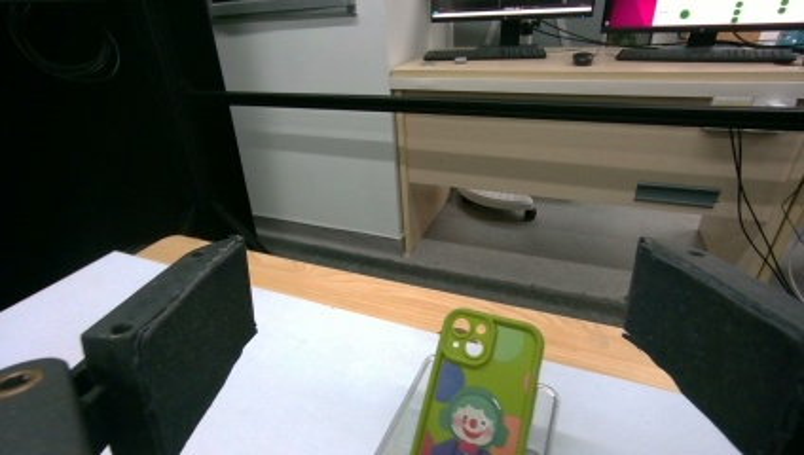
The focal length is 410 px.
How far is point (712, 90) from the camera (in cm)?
107.5
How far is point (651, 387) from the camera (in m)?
0.372
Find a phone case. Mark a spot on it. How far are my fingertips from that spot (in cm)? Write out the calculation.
Where the fingertips would meet: at (433, 251), depth ~ 11.2 cm
Phone case: at (476, 416), depth ~ 29.2 cm
Ahead = object depth - fingertip depth = 29.2 - 11.2 = 18.0 cm
Right of the fingertips ~ 4.5 cm
Down from the fingertips ~ 12.8 cm
Straight-line distance = sqrt(ahead**2 + right**2 + down**2) = sqrt(18.0**2 + 4.5**2 + 12.8**2) = 22.5 cm
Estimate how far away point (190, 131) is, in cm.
148.0
